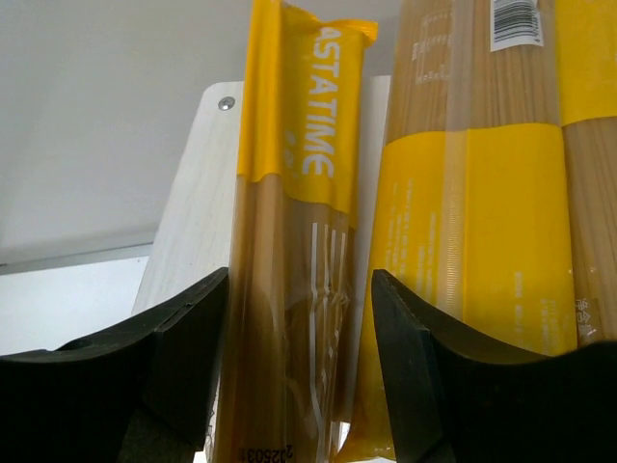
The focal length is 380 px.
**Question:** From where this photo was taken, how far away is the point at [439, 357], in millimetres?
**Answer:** Looks like 69 mm.

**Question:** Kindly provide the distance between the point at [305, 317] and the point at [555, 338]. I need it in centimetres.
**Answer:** roughly 9.1 cm

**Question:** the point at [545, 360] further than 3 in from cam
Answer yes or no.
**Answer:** no

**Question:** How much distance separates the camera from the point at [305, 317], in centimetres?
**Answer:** The camera is 14.8 cm from the point at [305, 317].

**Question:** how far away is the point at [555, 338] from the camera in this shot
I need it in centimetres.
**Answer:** Its depth is about 13.4 cm.

